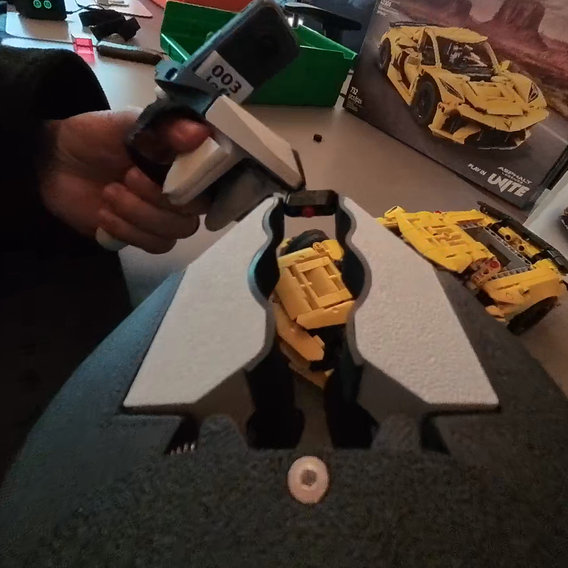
**Question:** I'm trying to tell which is farther from the camera, the spot at pixel [419, 240] or the spot at pixel [257, 413].
**Answer:** the spot at pixel [419, 240]

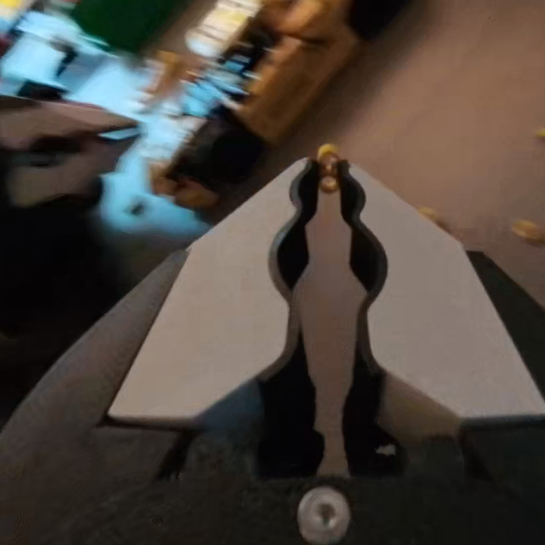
**Question:** I'm trying to tell which is farther from the camera, the spot at pixel [356, 236] or the spot at pixel [537, 527].
**Answer:** the spot at pixel [356, 236]

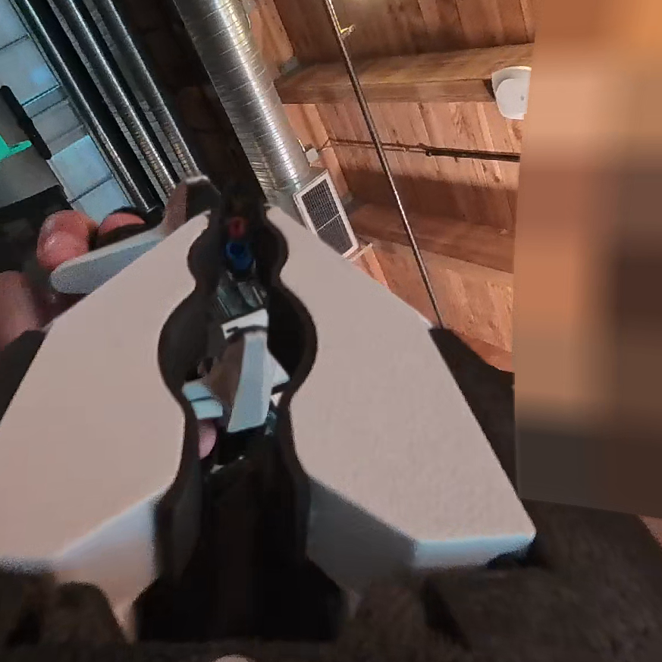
**Question:** I'm trying to tell which is farther from the camera, the spot at pixel [142, 516] or the spot at pixel [254, 408].
**Answer:** the spot at pixel [254, 408]

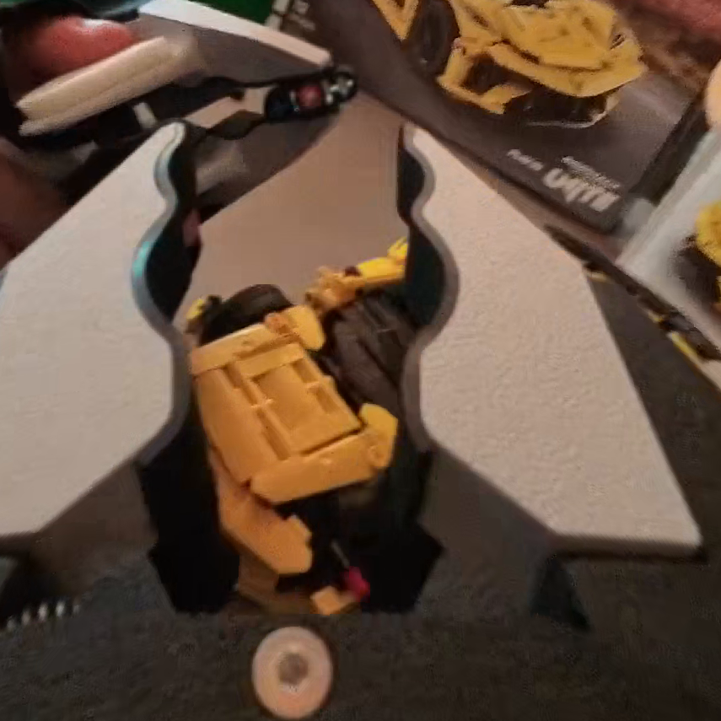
**Question:** I'm trying to tell which is farther from the camera, the spot at pixel [266, 654] or the spot at pixel [264, 2].
**Answer:** the spot at pixel [264, 2]

